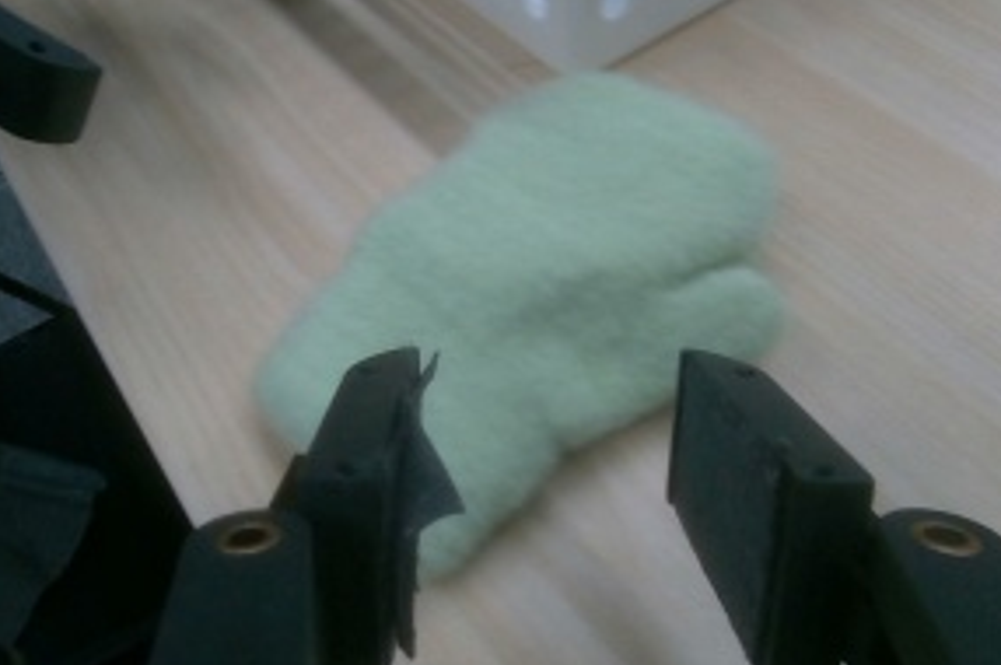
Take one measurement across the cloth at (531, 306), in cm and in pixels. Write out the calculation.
Physical size ≈ 6.8 cm
Edges: (434, 168), (616, 425)
Size in the image = √((616 − 434)² + (425 − 168)²) = 315 px
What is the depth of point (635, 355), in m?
0.147
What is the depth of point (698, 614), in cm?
13.4
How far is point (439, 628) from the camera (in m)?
0.138
